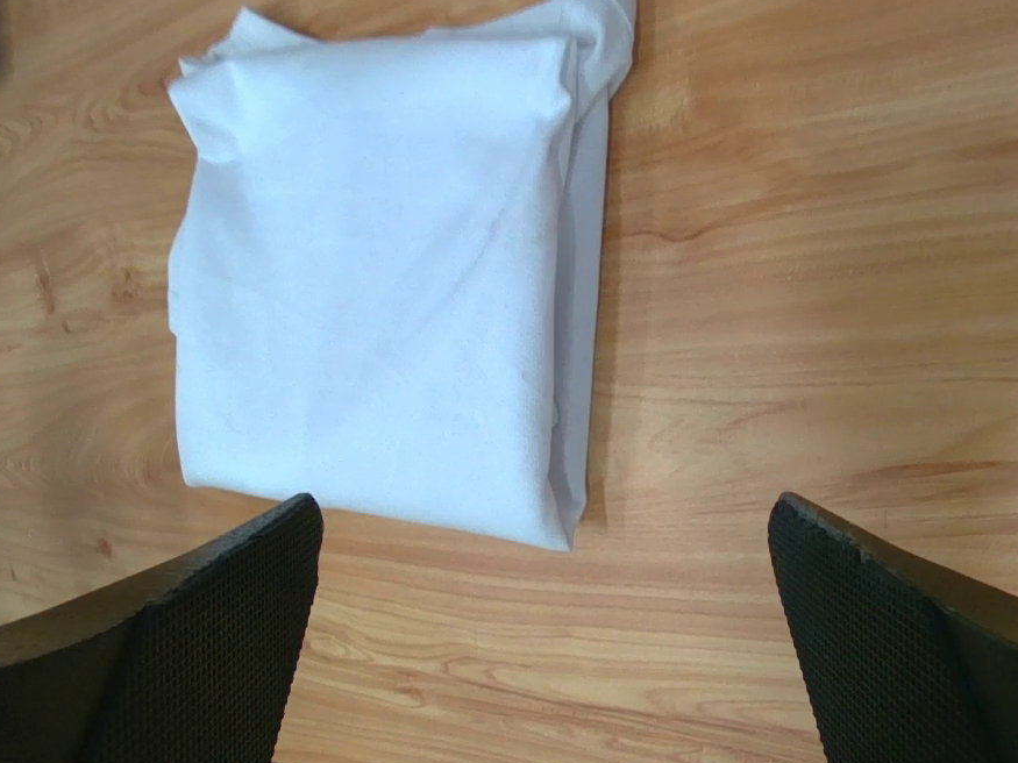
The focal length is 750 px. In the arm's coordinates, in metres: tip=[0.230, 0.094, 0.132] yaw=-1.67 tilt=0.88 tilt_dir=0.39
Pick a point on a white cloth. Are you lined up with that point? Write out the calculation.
White cloth: pixel (383, 256)
Going straight down, the gripper lands at: (740, 417)
Error right in the picture ≈ -0.132 m
Error up in the picture ≈ 0.059 m
Picture right, in the arm's axes = (cos(yaw), sin(yaw)) = (cos(-1.67), sin(-1.67)) = (-0.099, -0.995)
Picture up, in the arm's axes = (-sin(yaw), cos(yaw)) = (0.995, -0.099)
Move = error right × picture right + error up × picture up = -0.132 × (-0.099, -0.995) + 0.059 × (0.995, -0.099) = (0.072, 0.125) m
Target = tip + move = (0.230, 0.094) + (0.072, 0.125) = (0.302, 0.219) m
Distance to move = √(0.072² + 0.125²) = 0.144 m
Lined up (within 0.02 m)? 0.144 ≥ 0.02, so no
